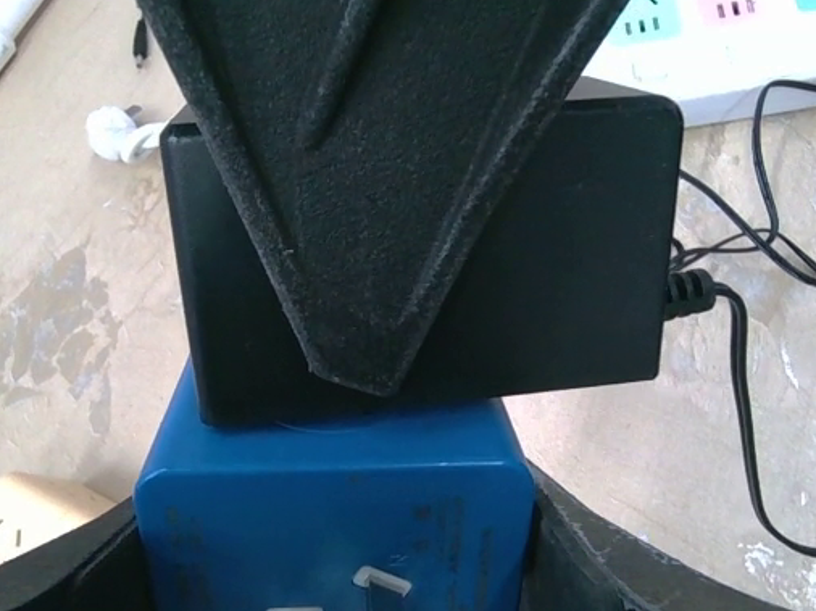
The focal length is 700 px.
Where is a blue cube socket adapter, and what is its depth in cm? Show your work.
Pixel: (334, 534)
Edges: (143, 545), (519, 585)
Apparent size = sqrt((519 - 143)**2 + (585 - 545)**2) = 378 px
Physical size ~ 5.9 cm
Depth = focal length * physical size / apparent size = 700 * 5.9 / 378 = 10.9 cm
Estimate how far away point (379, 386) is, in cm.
9.7
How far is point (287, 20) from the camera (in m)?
0.074
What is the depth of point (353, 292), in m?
0.090
